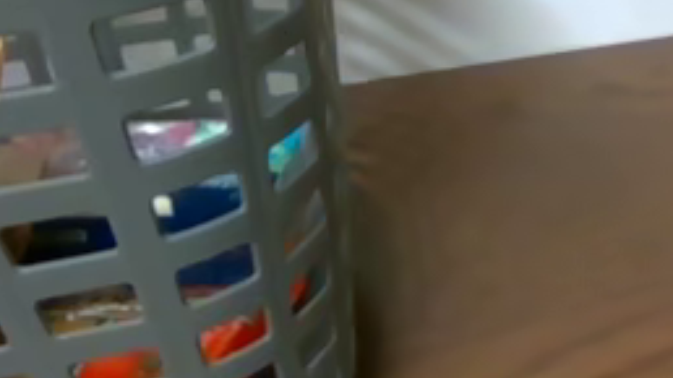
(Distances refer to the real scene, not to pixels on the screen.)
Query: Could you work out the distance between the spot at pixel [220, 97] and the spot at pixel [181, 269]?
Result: About 5.8 centimetres, straight-line.
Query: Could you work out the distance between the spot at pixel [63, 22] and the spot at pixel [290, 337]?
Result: About 11.4 centimetres, straight-line.
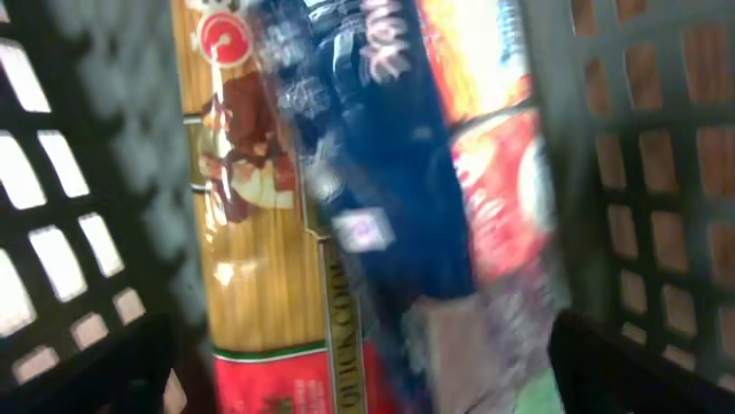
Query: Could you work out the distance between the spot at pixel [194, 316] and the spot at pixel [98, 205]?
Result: About 7.3 centimetres, straight-line.
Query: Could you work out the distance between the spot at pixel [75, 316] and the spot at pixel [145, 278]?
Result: About 3.8 centimetres, straight-line.
